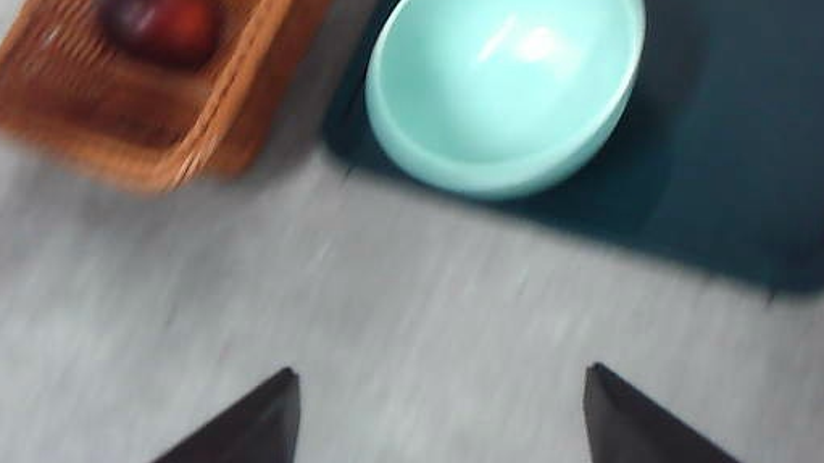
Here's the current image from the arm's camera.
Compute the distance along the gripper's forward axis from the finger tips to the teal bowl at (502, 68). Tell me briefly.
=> 0.27 m in the pointing direction.
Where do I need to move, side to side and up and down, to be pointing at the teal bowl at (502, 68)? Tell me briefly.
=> Move the gripper 0.03 m to the right and 0.01 m up.
